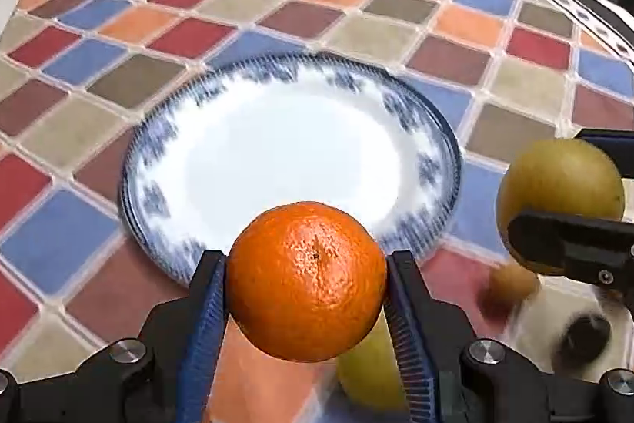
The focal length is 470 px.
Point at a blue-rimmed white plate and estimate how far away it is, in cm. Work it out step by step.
Position in the image: (254, 135)
Opposite edges: (121, 181), (456, 143)
Span in pixels = sqrt((456 - 121)^2 + (181 - 143)^2) = 337 px
Real span: about 21.9 cm
Distance from the camera = focal length * real span / span in pixels = 470 * 21.9 / 337 = 30.5 cm
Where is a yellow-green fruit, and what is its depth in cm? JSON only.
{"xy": [557, 173], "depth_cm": 13.7}
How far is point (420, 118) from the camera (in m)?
0.326
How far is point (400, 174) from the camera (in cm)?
29.8
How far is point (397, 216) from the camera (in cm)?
26.9
